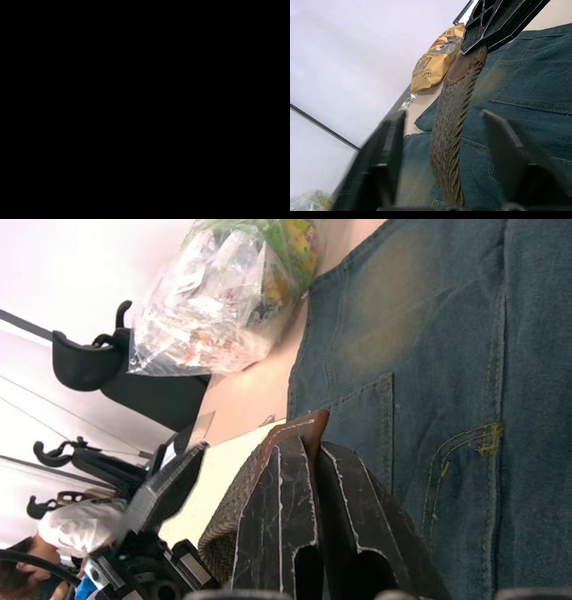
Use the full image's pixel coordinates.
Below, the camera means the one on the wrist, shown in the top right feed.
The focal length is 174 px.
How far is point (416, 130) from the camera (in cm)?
44.2
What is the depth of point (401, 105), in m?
0.742
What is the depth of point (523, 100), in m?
0.240
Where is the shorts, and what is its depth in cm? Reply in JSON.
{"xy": [536, 87], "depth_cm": 23.8}
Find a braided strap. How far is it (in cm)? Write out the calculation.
Location: (453, 132)
Edges: (445, 201), (460, 78)
Apparent span = √((460 − 445)² + (201 − 78)²) = 124 px
Physical span ≈ 6.5 cm
Depth = focal length × physical span ÷ apparent span = 174 × 6.5 ÷ 124 = 9.1 cm
